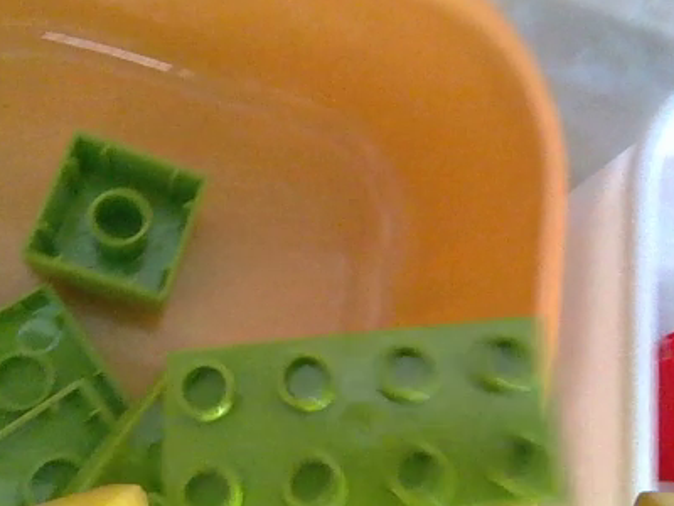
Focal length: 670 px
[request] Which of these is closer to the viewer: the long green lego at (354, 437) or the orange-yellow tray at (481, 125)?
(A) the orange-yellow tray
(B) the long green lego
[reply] B
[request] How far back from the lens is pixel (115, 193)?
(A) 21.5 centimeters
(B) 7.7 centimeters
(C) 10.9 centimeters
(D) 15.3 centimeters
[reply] D
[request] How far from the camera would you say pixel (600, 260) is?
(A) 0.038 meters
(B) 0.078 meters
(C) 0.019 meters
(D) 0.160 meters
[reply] D
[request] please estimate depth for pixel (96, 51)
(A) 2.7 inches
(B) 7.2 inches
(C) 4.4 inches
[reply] B
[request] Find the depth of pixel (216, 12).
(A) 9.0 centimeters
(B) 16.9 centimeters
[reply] B
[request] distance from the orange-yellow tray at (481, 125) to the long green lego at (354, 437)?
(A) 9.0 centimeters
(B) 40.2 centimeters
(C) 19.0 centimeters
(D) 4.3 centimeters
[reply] A
